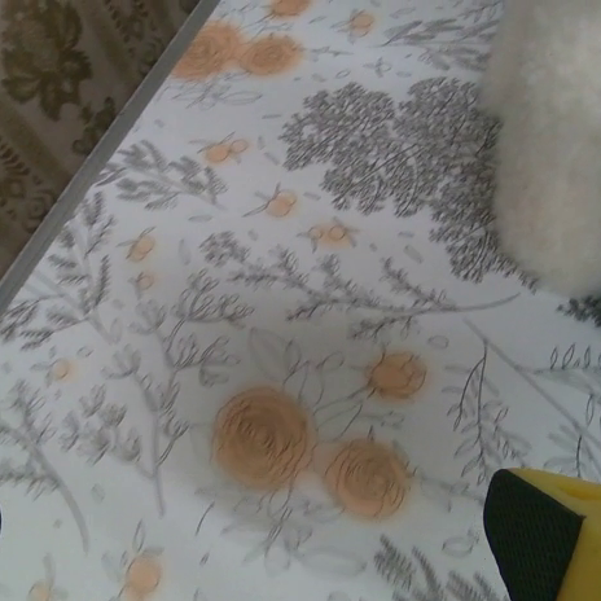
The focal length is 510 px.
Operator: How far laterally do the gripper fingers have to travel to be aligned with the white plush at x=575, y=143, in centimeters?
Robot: 10.2 right
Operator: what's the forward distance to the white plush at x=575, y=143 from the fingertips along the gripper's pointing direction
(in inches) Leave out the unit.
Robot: 3.5
